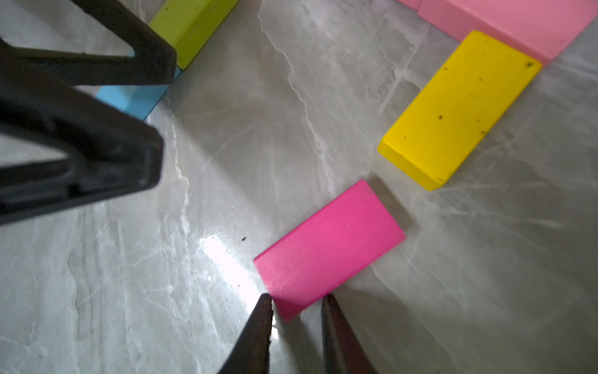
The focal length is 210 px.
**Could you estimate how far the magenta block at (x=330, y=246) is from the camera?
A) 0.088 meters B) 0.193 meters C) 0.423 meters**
A

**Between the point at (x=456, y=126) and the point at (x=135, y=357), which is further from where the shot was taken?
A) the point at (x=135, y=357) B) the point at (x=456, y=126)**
A

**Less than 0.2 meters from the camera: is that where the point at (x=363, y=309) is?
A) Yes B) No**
A

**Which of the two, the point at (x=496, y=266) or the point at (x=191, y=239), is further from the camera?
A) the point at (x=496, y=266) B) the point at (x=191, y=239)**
B

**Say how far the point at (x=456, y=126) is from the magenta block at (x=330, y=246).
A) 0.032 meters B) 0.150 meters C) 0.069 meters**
C

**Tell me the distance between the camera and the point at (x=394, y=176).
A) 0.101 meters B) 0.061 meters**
A

